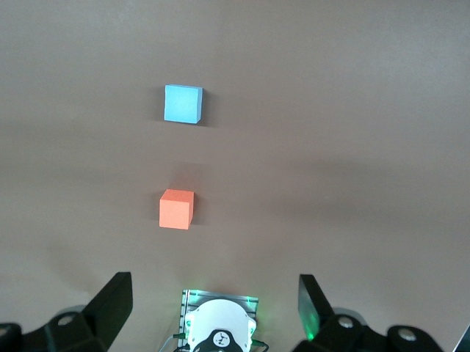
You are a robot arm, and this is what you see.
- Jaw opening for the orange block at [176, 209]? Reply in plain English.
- About 6.9 cm across.
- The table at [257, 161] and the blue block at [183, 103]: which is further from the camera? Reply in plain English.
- The table is further away.
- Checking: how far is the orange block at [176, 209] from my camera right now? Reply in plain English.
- Close to 58.1 cm.
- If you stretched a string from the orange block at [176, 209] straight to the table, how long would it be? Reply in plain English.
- About 19.5 cm, straight-line.
